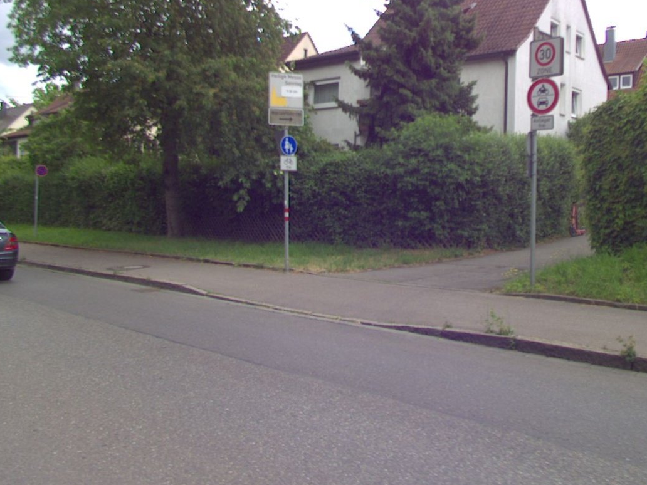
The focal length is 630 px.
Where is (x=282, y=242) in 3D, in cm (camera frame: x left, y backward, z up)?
(120, -1909, 2)

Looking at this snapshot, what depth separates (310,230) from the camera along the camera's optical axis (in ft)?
59.6

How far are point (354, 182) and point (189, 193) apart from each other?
795 centimetres

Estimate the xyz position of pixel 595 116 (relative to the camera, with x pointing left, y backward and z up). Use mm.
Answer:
(-5713, -12486, 2560)

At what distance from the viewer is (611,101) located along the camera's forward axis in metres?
12.1

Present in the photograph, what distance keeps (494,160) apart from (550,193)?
13.2ft

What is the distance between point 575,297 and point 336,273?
218 inches

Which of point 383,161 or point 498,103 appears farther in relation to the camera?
point 498,103

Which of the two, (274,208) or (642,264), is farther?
(274,208)

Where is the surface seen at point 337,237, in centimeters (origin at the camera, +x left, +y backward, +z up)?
(-41, -1723, 15)

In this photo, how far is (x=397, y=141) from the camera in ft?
56.1

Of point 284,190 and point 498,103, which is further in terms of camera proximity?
point 498,103

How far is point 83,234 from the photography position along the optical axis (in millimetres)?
25807

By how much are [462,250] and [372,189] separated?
2846mm

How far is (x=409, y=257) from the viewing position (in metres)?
15.0

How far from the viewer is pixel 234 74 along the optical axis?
53.0 feet

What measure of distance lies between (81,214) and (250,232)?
42.4 feet

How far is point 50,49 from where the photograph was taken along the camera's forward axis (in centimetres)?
1768

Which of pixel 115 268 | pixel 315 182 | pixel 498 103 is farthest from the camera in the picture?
pixel 498 103

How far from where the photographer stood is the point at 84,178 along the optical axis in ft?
94.0

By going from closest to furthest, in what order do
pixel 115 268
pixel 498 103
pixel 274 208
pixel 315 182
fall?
pixel 115 268, pixel 315 182, pixel 274 208, pixel 498 103

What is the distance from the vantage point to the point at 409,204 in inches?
647

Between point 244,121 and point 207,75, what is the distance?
5.08 feet
